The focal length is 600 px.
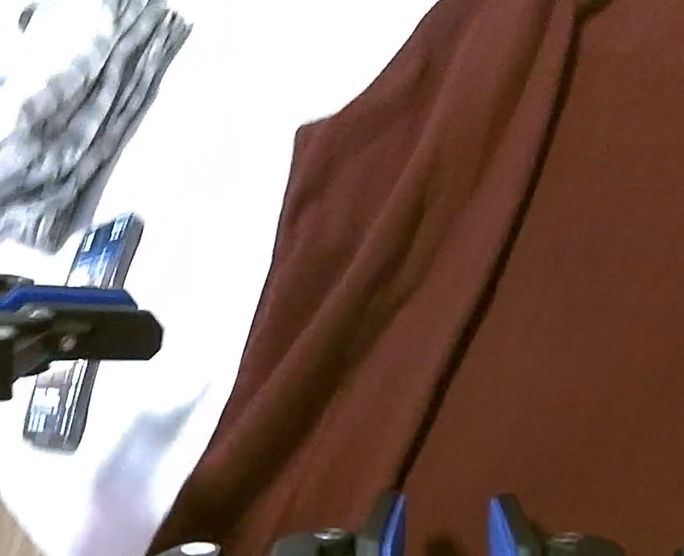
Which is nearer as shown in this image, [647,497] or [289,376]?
[647,497]

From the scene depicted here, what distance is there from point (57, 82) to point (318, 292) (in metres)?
0.285

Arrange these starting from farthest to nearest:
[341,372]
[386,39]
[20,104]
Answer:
[20,104] → [386,39] → [341,372]

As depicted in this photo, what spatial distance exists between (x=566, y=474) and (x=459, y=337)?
6.0 centimetres

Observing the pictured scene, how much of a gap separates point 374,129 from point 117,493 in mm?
215

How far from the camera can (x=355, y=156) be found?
263 mm

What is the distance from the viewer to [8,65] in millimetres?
531

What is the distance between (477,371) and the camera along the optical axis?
0.190 meters

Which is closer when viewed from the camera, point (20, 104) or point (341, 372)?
point (341, 372)

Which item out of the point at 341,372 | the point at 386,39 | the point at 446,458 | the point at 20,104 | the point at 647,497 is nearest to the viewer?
the point at 647,497

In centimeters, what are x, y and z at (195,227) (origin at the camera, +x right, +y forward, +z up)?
(-8.3, 33.3, 3.0)

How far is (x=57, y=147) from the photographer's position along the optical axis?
0.402 meters

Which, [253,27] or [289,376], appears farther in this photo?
[253,27]

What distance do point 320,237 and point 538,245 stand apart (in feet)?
0.308

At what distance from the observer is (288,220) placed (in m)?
0.271

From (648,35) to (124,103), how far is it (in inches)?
14.82

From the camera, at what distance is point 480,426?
0.592ft

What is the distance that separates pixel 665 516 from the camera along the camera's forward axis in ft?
0.448

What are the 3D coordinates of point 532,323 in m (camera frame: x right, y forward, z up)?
(0.061, 0.186, -0.014)

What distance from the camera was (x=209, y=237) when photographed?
0.320m

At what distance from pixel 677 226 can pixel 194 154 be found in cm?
29.0

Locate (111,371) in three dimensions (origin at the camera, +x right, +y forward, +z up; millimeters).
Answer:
(-134, 324, -49)

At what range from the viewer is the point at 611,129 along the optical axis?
0.203 m
